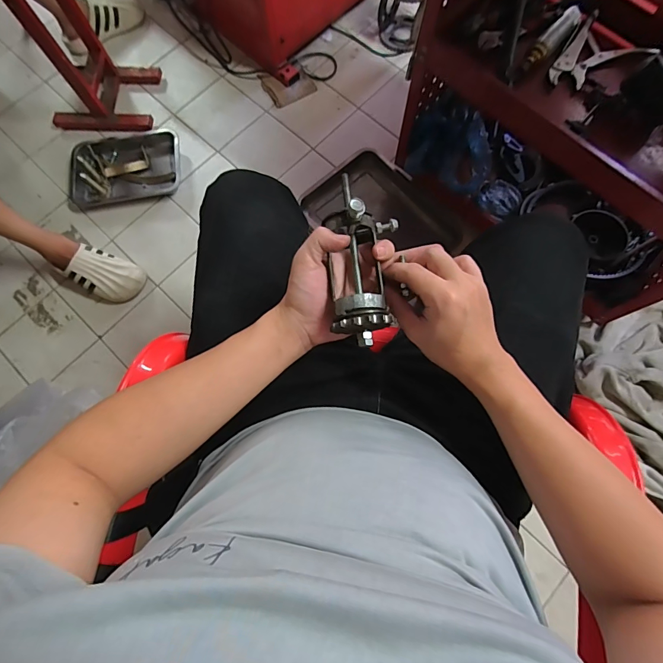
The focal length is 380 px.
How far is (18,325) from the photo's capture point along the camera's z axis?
0.976 metres

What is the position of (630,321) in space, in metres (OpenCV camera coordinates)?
(0.707, -0.023, 0.888)

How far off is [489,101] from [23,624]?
87.3cm

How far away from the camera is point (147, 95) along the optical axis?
1119 mm

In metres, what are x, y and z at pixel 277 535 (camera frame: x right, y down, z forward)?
(-0.034, 0.130, 0.239)

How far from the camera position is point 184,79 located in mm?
1130

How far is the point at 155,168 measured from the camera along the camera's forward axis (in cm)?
107.3

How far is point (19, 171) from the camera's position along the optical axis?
1.050 meters

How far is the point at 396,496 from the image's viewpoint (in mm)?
277

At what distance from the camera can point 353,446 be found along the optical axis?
311 mm

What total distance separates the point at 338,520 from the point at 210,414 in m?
0.146

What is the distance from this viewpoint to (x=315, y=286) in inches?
13.31

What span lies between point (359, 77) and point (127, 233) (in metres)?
0.811

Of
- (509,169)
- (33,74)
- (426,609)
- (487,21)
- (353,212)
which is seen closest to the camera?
(426,609)

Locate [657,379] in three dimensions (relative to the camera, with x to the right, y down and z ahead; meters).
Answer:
(0.677, 0.099, 0.781)

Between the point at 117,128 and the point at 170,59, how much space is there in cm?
28.5

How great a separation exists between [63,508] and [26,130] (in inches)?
51.25

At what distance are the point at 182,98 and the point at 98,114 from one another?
23.6 centimetres

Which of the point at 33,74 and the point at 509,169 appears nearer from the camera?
the point at 509,169

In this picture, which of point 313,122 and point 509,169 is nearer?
point 509,169

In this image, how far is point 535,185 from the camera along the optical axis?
92.8 centimetres

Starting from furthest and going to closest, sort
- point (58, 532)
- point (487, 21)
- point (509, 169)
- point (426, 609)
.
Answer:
point (509, 169) → point (487, 21) → point (58, 532) → point (426, 609)

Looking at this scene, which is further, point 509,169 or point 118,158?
point 118,158
